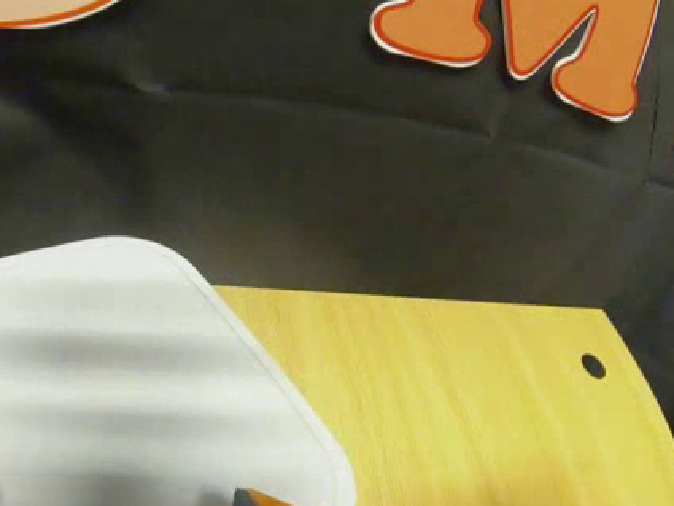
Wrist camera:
distance camera pixel x=380, y=161
around 570mm
I want the one farther from the camera, pixel x=282, y=180 or pixel x=336, y=21.
pixel x=282, y=180
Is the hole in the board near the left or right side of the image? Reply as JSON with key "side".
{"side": "right"}
Of pixel x=231, y=126 and pixel x=85, y=56, which is a longer way from the camera?
pixel x=231, y=126
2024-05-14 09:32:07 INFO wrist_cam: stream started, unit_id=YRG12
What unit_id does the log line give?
YRG12
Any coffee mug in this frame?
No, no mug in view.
is the camera less than 500mm away from the spot at pixel x=484, y=428
no
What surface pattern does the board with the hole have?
It has a faint streaky wood-grain pattern.
